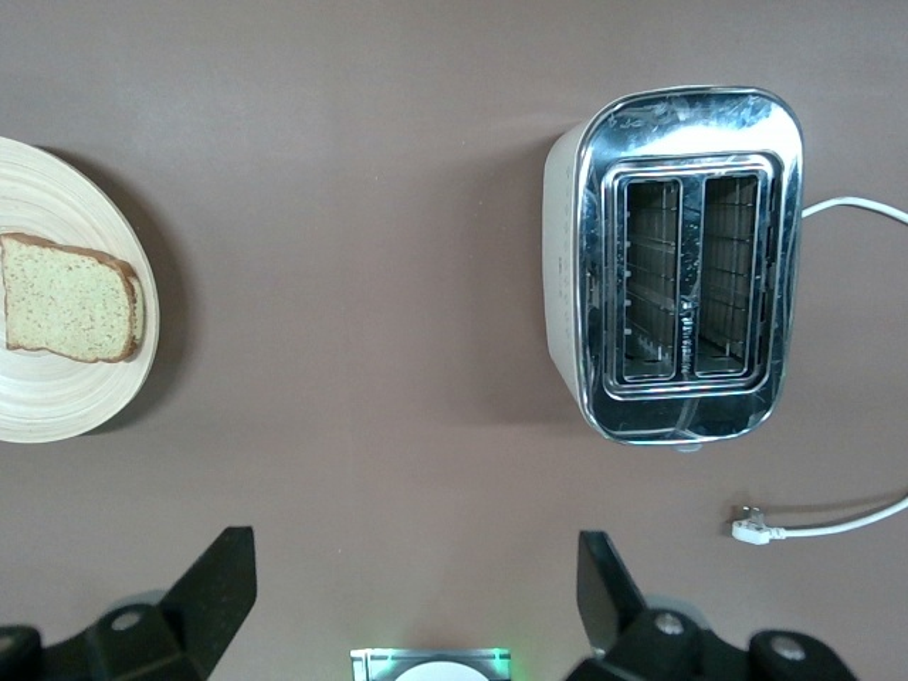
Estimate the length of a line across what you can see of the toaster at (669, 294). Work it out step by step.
Real size ≈ 24.6 cm
Edges: (666, 443), (675, 88)
Size in pixels = √((675 - 666)² + (443 - 88)²) = 355 px
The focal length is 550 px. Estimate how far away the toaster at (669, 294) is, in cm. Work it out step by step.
Depth = focal length × real size / size in pixels = 550 × 24.6 / 355 = 38.1 cm
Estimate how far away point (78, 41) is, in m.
0.506
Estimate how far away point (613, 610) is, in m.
0.114
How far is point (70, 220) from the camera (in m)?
0.525
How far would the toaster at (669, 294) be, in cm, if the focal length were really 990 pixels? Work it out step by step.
Depth = focal length × real size / size in pixels = 990 × 24.6 / 355 = 68.6 cm
